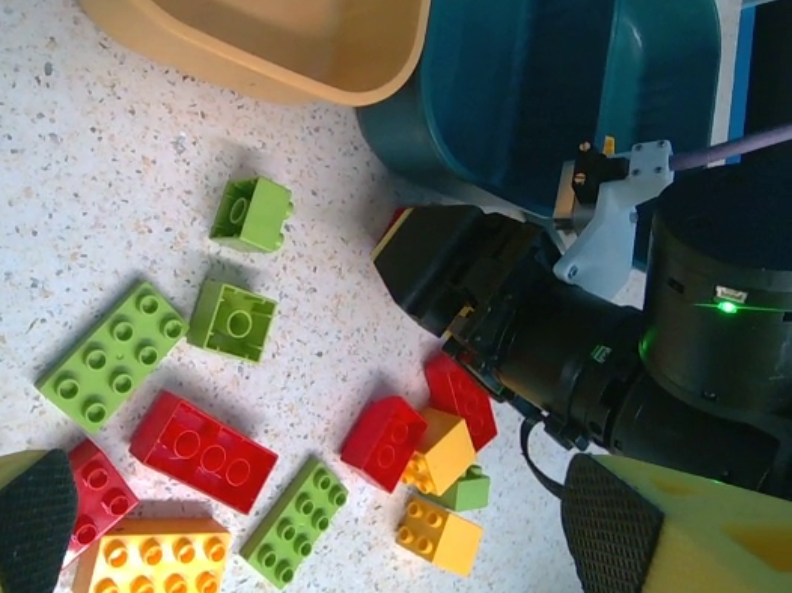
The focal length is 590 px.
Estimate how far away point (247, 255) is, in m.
0.302
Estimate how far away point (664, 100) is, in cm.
50.7
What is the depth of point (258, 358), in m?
0.281
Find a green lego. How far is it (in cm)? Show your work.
Position in the image: (285, 538)
Edges: (260, 572), (333, 475)
Apparent size = √((333 - 260)² + (572 - 475)²) = 121 px
True size ≈ 6.2 cm
Distance from the camera = focal length × true size / apparent size = 590 × 6.2 / 121 = 30.2 cm
